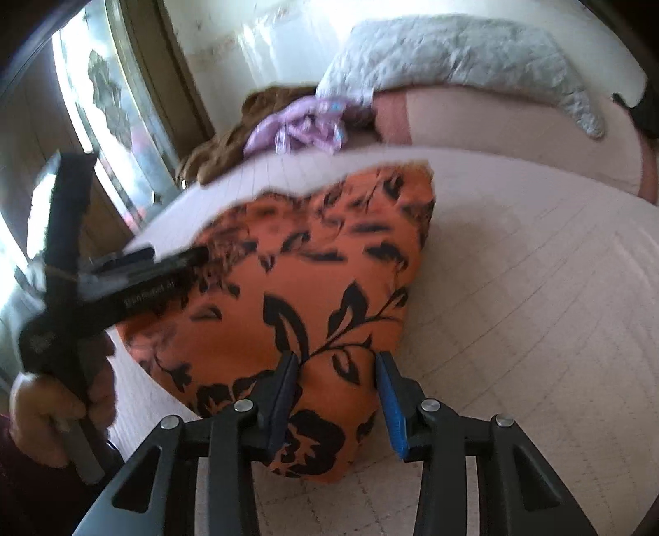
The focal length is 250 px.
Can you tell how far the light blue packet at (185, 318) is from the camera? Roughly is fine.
Not in the image

Measure how far the spot at (171, 378) and the spot at (246, 121) are from each other. Roughly is fine.
75 centimeters

Find the distance between the spot at (482, 374) and the camera. Roughly is fine.
14 centimeters

The bed at (535, 288) and the spot at (251, 201): which one is nearer to the camera?
The bed at (535, 288)

